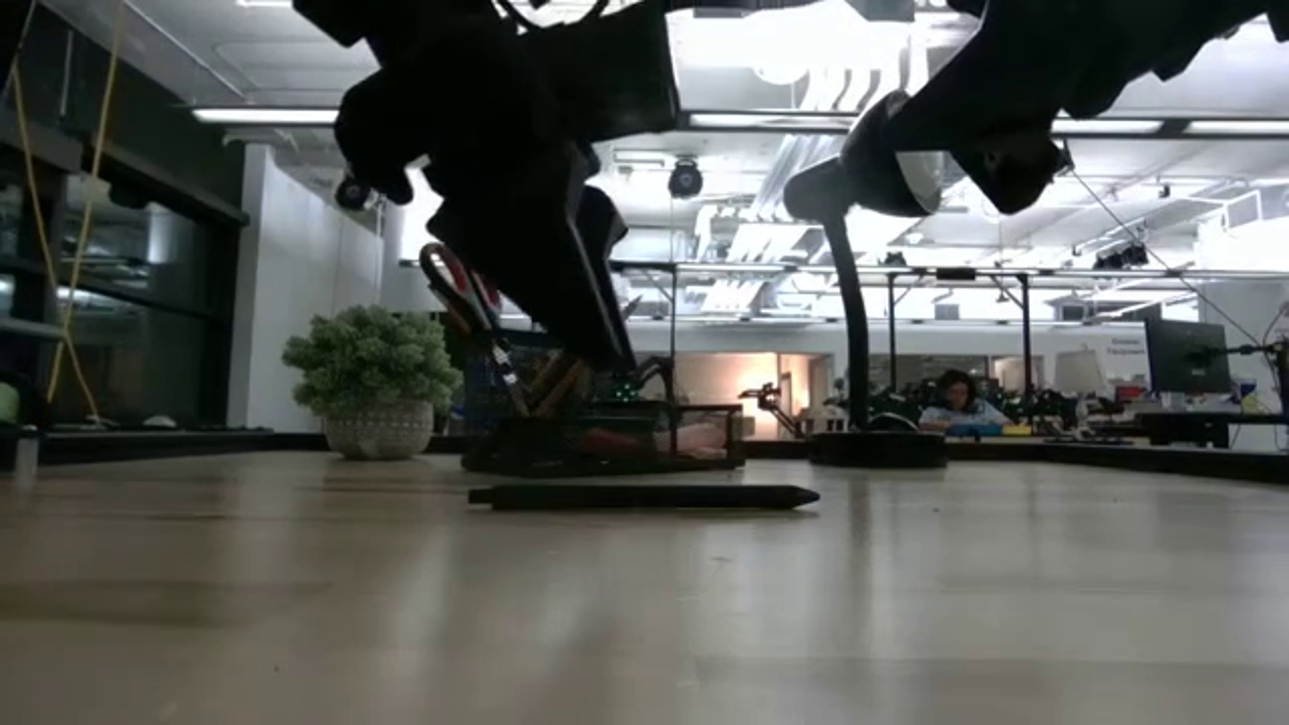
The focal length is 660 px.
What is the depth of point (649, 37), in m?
0.253
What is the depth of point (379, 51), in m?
0.277
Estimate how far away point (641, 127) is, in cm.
29.8
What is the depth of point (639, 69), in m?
0.253
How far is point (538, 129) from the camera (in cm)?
22.6
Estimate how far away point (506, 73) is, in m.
0.185
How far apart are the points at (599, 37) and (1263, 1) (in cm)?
29.8
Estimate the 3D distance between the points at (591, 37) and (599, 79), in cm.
1.7
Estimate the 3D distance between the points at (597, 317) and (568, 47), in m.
0.108
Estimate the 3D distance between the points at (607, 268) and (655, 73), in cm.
8.5
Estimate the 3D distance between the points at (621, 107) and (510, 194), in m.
0.076
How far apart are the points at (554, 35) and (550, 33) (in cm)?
0.3
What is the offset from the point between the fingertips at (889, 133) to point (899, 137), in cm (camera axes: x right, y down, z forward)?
0.3, 0.4, -0.5
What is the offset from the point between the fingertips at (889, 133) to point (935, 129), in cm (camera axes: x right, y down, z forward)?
1.8, 0.1, -0.8
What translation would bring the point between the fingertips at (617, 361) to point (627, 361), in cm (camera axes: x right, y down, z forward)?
0.4, 0.0, 2.0
